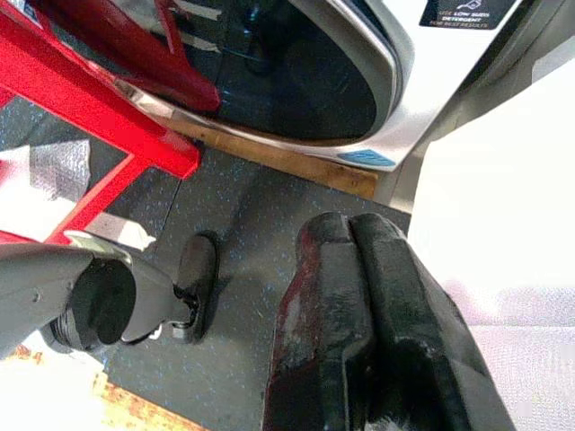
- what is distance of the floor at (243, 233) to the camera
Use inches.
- 26.3 inches
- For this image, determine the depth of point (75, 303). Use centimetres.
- 27.9 centimetres
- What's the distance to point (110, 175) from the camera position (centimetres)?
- 56.5 centimetres
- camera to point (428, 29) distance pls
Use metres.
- 0.255 metres
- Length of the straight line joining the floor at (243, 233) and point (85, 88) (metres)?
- 0.340 metres
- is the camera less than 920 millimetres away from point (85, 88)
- yes
